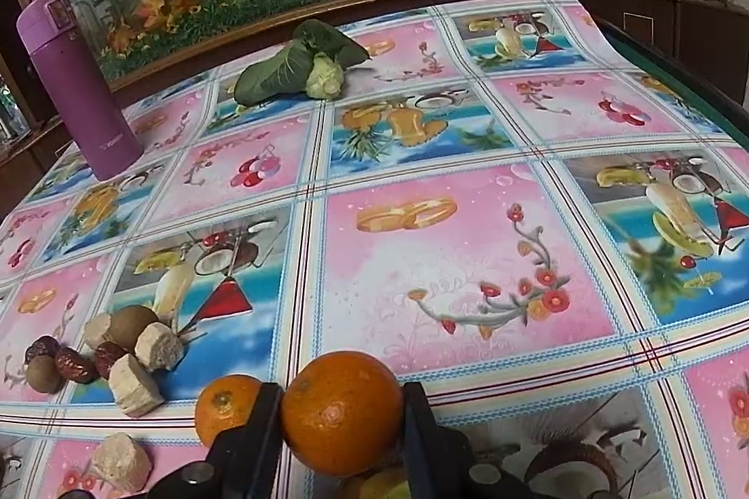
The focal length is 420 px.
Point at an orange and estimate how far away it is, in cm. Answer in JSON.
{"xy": [341, 414], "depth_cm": 9.9}
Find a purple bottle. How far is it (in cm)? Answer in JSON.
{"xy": [58, 49], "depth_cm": 29.3}
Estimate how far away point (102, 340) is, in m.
0.201
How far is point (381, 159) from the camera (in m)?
0.264
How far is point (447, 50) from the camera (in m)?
0.382
